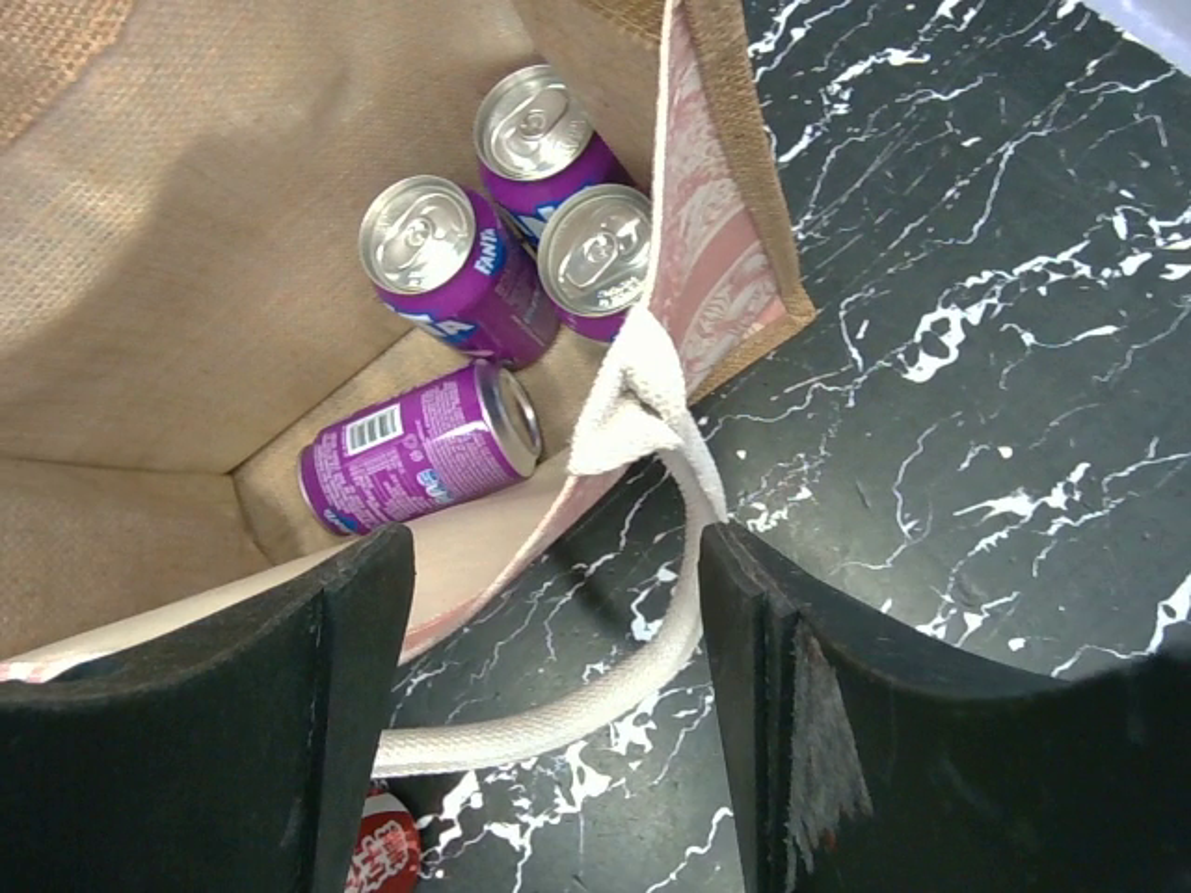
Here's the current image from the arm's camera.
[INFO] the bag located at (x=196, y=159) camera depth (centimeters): 26.9
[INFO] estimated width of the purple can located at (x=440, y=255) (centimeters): 5.9
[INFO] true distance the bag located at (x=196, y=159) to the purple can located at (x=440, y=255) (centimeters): 9.5
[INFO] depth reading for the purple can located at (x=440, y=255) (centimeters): 30.9
